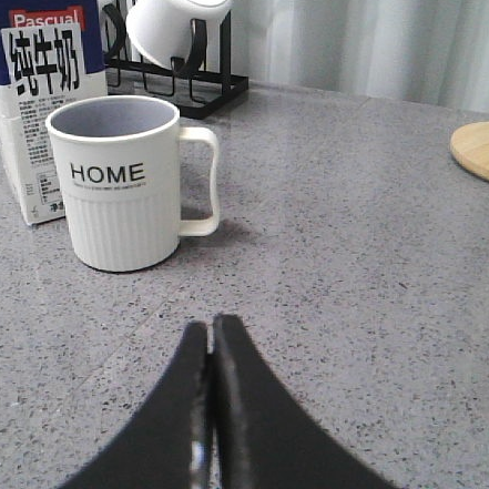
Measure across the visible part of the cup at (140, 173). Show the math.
Actual size ≈ 11.3 cm
Opposite edges: (124, 95), (159, 262)
Size in the image = √((159 - 124)² + (262 - 95)²) = 171 px
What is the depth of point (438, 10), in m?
0.62
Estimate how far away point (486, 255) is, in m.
0.37
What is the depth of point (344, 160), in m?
0.51
